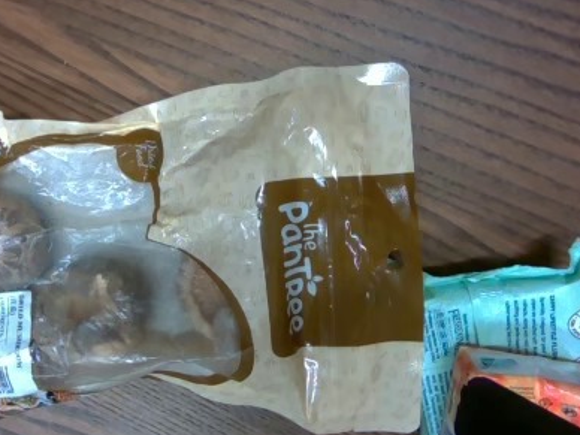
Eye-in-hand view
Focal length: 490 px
Pixel (69, 428) nearer to the lens than pixel (281, 220)?
Options: No | Yes
=> No
Depth of pixel (444, 97) from the viewer?
Options: 396 mm | 214 mm
=> 214 mm
Compute the norm of the vector from pixel (121, 211) to pixel (281, 220).
Options: 102 mm | 67 mm | 29 mm | 44 mm
=> 67 mm
How far is pixel (121, 211) from me, looking through this camera?
Options: 409 mm | 196 mm
=> 196 mm
